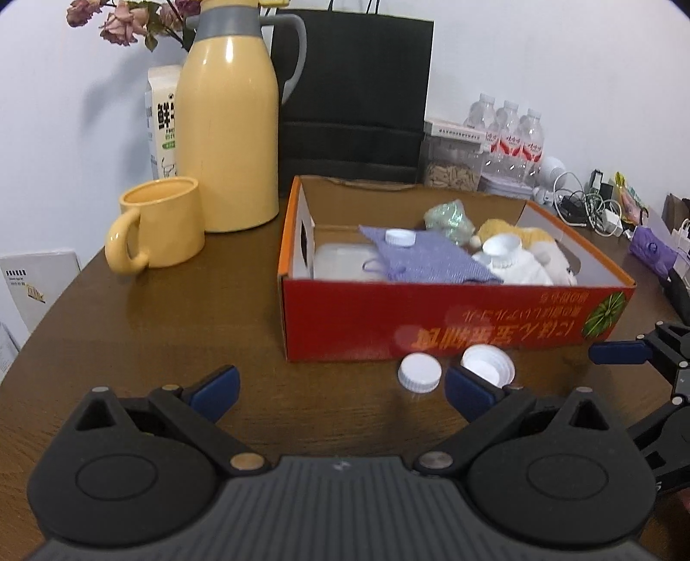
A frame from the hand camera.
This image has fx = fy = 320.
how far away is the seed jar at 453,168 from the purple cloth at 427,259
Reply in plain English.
Roughly 310mm.
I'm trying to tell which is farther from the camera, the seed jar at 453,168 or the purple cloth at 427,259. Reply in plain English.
The seed jar.
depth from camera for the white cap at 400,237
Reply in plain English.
Roughly 298mm from the viewpoint.
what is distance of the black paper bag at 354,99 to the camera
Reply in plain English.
Roughly 447mm.
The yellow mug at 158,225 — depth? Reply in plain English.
Close to 284mm.
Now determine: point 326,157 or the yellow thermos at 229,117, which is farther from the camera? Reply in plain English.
Point 326,157, it's more distant.
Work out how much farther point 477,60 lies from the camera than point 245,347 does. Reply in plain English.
264mm, approximately.
